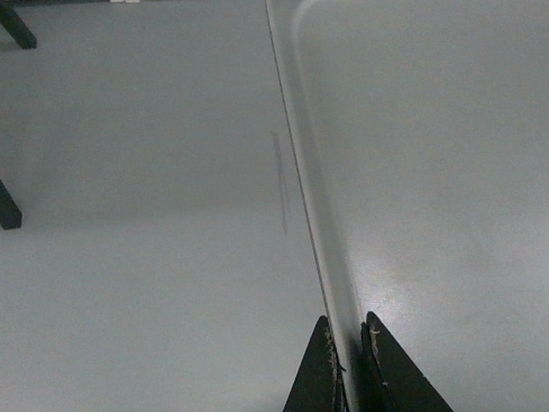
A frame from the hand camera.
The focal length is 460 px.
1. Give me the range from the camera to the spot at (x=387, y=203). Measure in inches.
I'd estimate 5in.
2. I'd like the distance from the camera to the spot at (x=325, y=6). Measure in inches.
6in, roughly.
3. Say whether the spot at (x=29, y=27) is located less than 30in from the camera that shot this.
No
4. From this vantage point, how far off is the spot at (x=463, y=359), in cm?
Estimated at 10cm.
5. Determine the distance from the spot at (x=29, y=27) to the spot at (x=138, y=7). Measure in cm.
Roughly 31cm in a straight line.
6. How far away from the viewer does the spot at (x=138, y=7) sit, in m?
Somewhere near 1.43m.
